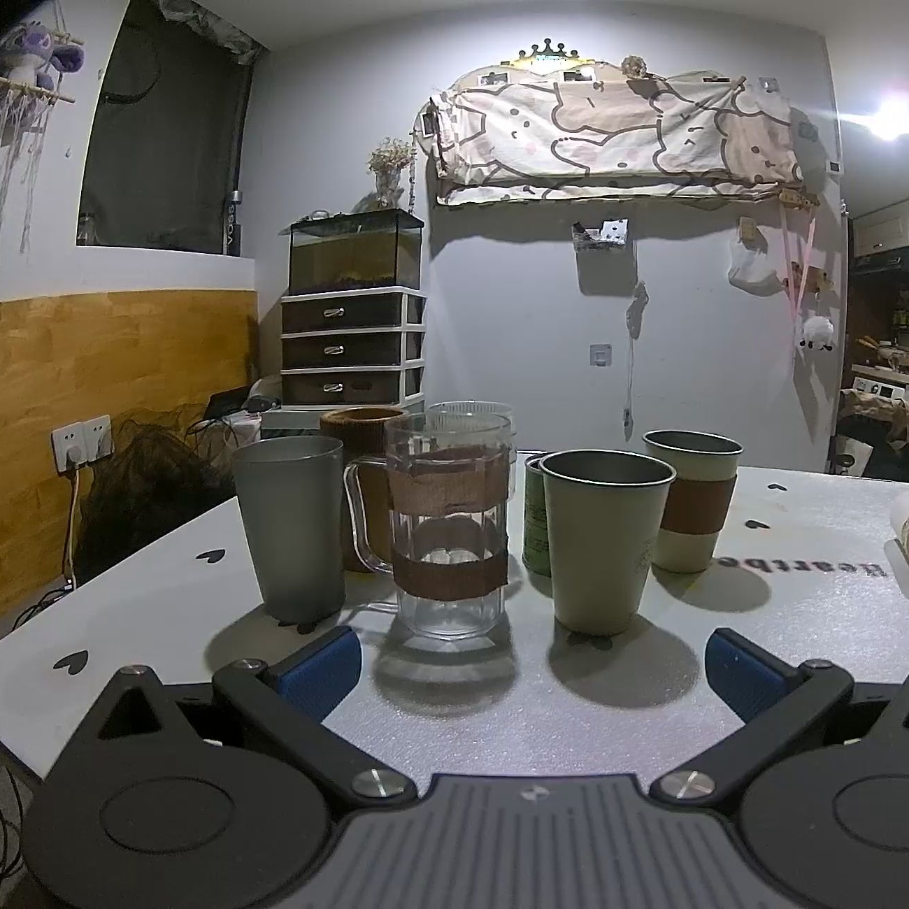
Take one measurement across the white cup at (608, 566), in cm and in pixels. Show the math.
Physical span ~ 12.4 cm
Opposite edges: (608, 450), (608, 635)
Span in pixels = 635 - 450 = 185 px
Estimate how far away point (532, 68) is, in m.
1.056
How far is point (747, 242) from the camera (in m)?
1.149
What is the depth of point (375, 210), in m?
1.148
